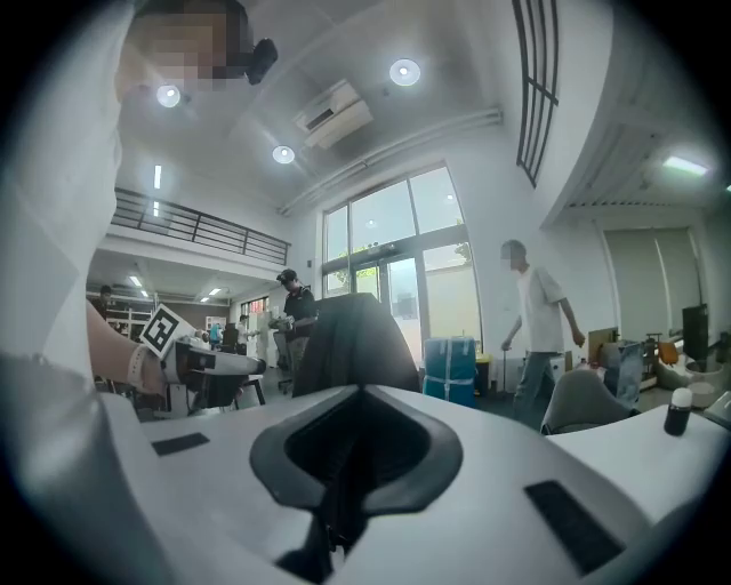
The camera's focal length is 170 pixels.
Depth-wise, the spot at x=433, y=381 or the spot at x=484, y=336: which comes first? The spot at x=433, y=381
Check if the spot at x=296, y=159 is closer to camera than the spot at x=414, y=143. No
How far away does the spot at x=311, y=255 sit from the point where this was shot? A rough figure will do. 14 ft
